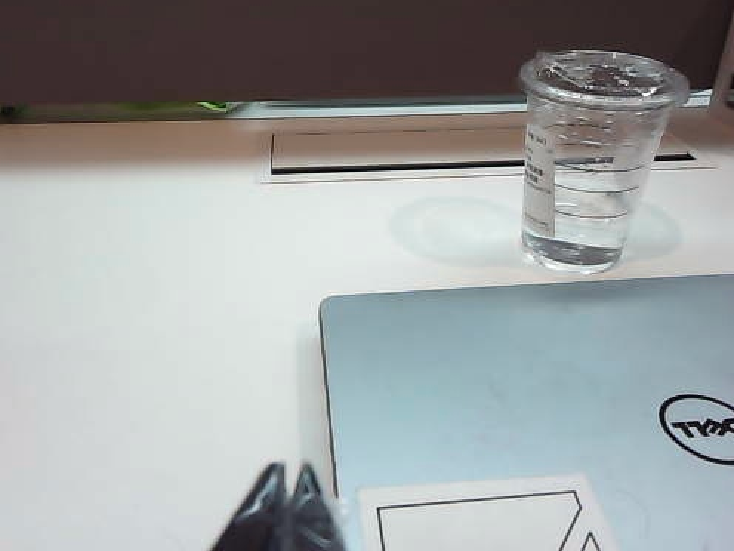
> How far is the cup at pixel <598, 104> in front of your fingers, counting only the gripper's forward direction?
11.4 inches
> How far must I push the gripper forward so the fingertips line up with the laptop at pixel <666, 390>?
6.6 inches
> Is the laptop at pixel <666, 390> on the left or right of the gripper as seen in the photo?
Right
